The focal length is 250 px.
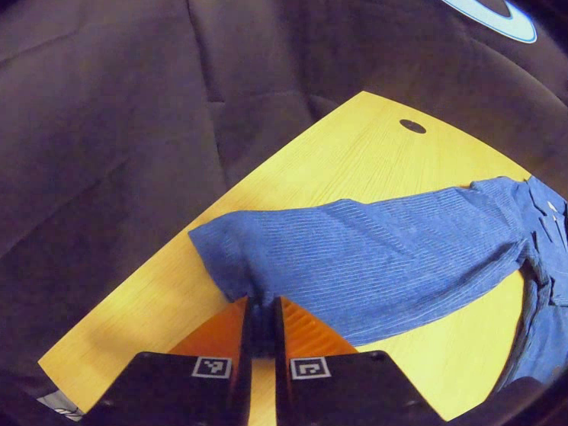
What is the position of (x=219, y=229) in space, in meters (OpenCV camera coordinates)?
(-0.055, 0.017, 0.206)

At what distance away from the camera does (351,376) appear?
0.061m

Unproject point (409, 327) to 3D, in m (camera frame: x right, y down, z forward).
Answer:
(0.097, 0.096, 0.148)

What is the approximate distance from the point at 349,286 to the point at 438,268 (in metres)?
0.091

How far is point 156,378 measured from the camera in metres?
0.053

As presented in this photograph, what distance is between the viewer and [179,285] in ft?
0.568

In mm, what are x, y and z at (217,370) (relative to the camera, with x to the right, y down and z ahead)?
(-21, 60, 63)

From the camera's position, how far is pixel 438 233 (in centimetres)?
21.6

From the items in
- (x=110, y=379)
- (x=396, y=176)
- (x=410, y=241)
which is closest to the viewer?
(x=110, y=379)

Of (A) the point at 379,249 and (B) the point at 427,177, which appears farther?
(B) the point at 427,177

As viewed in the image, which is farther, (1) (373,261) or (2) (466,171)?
(2) (466,171)

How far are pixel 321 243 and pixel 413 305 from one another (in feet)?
0.321

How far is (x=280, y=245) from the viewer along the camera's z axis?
19.7 cm

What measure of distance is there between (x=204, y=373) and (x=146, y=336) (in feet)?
0.392

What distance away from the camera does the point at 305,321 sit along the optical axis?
0.364ft

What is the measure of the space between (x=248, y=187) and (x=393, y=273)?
17.7cm

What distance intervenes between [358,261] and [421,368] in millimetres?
119

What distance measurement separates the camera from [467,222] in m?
0.227

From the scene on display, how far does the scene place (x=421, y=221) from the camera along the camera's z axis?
0.229m

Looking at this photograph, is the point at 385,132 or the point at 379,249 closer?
the point at 379,249

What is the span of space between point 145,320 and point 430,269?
0.791ft

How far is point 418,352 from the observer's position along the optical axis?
0.140 metres

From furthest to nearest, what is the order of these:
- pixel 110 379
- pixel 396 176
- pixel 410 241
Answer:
pixel 396 176
pixel 410 241
pixel 110 379
